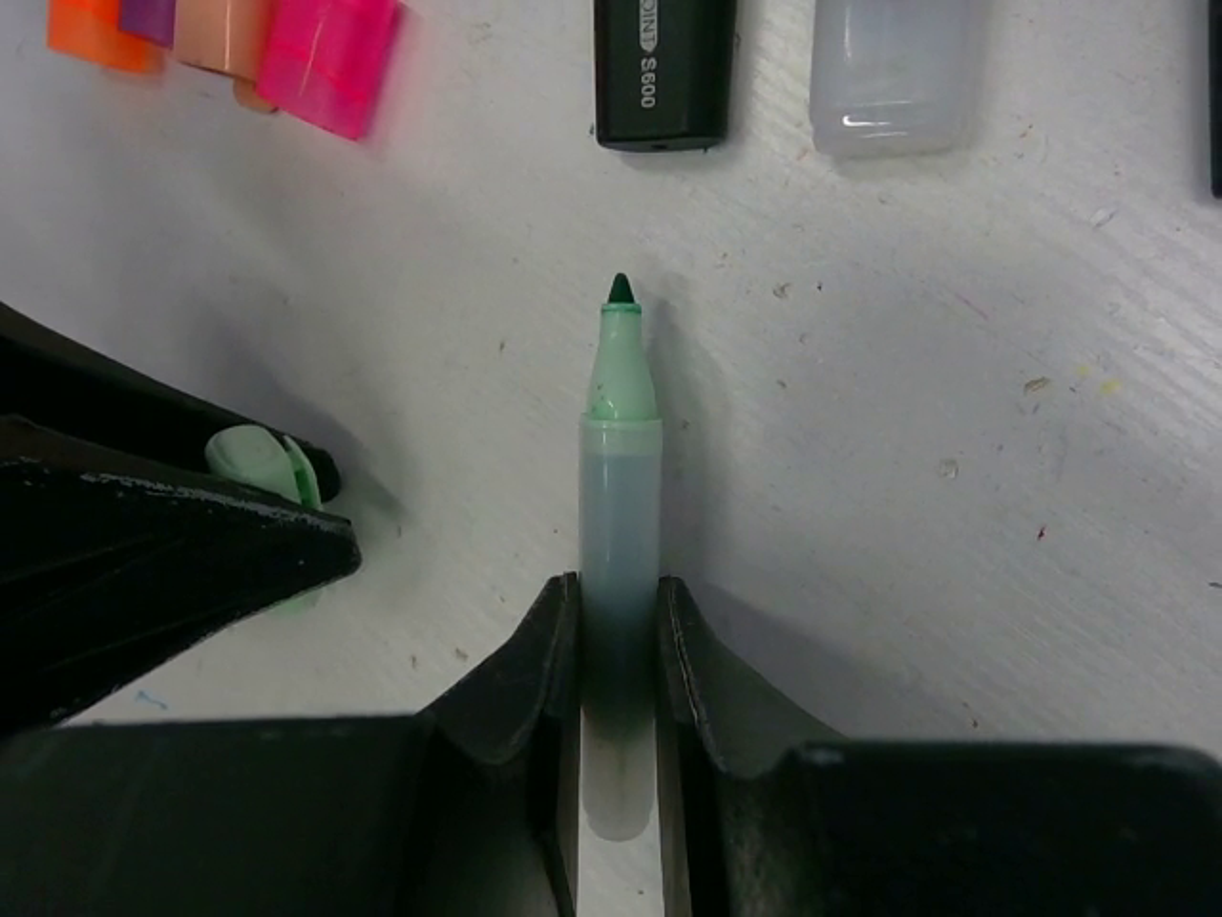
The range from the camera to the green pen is 12.7 centimetres.
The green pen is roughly 1.4 centimetres across.
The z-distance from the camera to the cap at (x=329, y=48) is 15.1 centimetres.
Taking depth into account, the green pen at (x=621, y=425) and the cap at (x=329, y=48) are 10.1 centimetres apart.
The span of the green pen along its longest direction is 10.3 centimetres.
